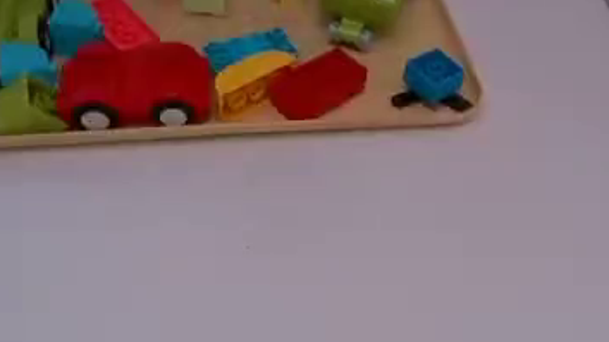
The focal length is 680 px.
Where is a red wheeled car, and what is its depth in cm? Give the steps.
Location: (157, 83)
Edge pixels: (61, 85), (210, 85)
Size in pixels = 210 − 61 = 149 px
Actual size ≈ 9.2 cm
Depth = focal length × actual size / size in pixels = 680 × 9.2 / 149 = 42.0 cm
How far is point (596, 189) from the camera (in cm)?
47.2
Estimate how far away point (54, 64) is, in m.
0.44
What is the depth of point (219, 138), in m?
0.45
